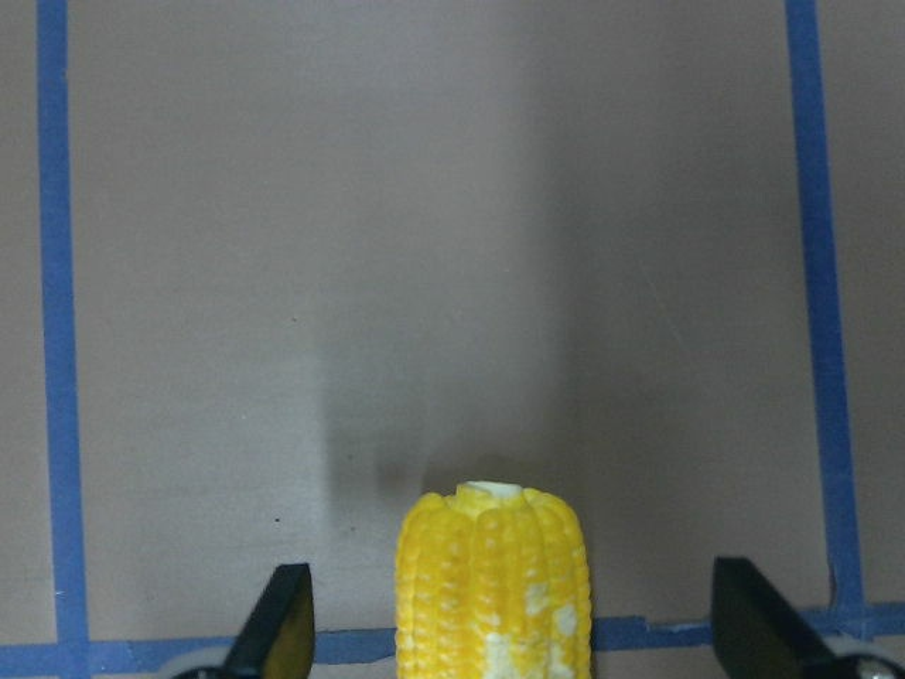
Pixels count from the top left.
i need the depth for the corn
Use m. -> Approximately 0.155 m.
In which direction and by how much should the end effector translate sideways to align with the corn? Use m. -> I'd say 0.004 m to the left.
Vertical misalignment, gripper frame, to the corn: how much and which way? Use m. -> 0.006 m up.
